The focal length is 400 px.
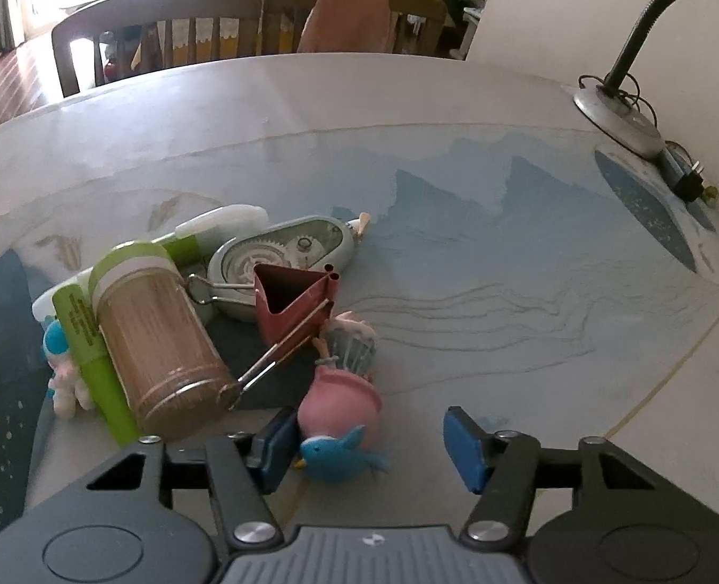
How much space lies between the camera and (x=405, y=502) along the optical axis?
0.502ft

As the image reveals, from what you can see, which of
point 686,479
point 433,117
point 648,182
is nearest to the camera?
point 686,479

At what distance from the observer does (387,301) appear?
0.21 m

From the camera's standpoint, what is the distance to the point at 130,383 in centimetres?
12.7

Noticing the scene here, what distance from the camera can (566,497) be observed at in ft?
0.53

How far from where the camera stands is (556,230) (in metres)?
0.28

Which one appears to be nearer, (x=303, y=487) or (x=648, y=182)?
(x=303, y=487)

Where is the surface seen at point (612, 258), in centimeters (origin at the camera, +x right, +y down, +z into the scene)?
(20.8, -3.2, 28.3)

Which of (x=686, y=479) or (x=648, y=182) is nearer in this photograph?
(x=686, y=479)

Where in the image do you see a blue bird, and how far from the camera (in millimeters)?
(332, 461), 132 millimeters

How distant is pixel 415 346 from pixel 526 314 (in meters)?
0.08

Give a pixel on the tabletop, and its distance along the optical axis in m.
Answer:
(509, 337), 0.215 m

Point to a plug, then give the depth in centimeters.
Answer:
(687, 175), 38.4 centimeters

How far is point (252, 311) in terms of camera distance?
181mm

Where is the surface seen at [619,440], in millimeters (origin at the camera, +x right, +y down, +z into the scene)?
(152, 84, 186)

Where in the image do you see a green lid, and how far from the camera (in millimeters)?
(135, 251), 153 millimeters

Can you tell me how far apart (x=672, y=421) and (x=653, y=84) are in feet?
2.51

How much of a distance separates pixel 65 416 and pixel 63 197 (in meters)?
0.17

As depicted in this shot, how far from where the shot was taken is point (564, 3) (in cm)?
66.0

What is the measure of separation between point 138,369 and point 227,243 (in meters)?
0.09

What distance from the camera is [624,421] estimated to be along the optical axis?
193 mm
